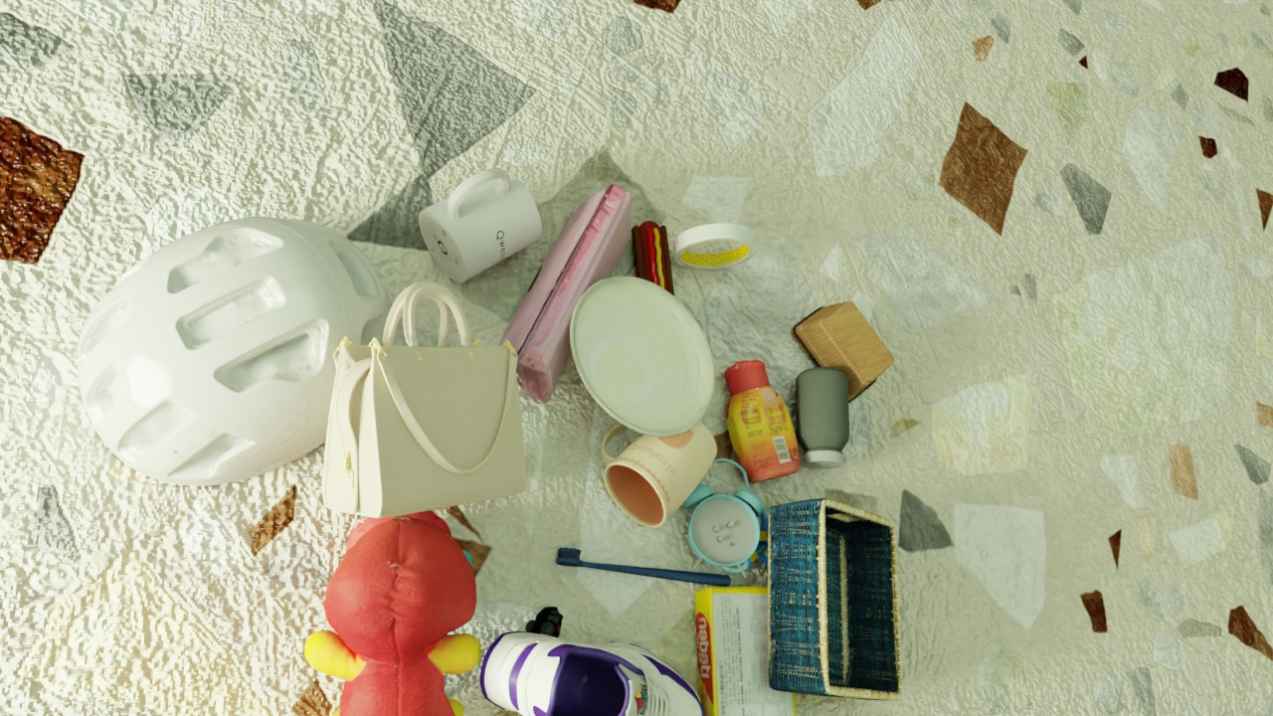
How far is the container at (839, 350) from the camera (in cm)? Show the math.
Opposite edges: (816, 309), (873, 384)
Actual span parallel to the image plane ≈ 11.0 cm
Span in pixels = √((873 − 816)² + (384 − 309)²) = 94 px
Focal length ≈ 910 px
Depth = focal length × actual span ÷ span in pixels = 910 × 11.0 ÷ 94 = 106.5 cm
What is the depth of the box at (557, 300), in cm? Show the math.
Opposite edges: (621, 186), (520, 385)
Actual span parallel to the image plane ≈ 23.6 cm
Span in pixels = √((621 − 520)² + (385 − 186)²) = 223 px
Depth = focal length × actual span ÷ span in pixels = 910 × 23.6 ÷ 223 = 96.3 cm
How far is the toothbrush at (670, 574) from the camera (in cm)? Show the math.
Opposite edges: (555, 554), (731, 579)
Actual span parallel to the image plane ≈ 18.3 cm
Span in pixels = √((731 − 555)² + (579 − 554)²) = 178 px
Depth = focal length × actual span ÷ span in pixels = 910 × 18.3 ÷ 178 = 93.6 cm
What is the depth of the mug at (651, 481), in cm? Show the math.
Opposite edges: (601, 455), (717, 455)
Actual span parallel to the image plane ≈ 12.0 cm
Span in pixels = 717 − 601 = 116 px
Depth = focal length × actual span ÷ span in pixels = 910 × 12.0 ÷ 116 = 94.1 cm
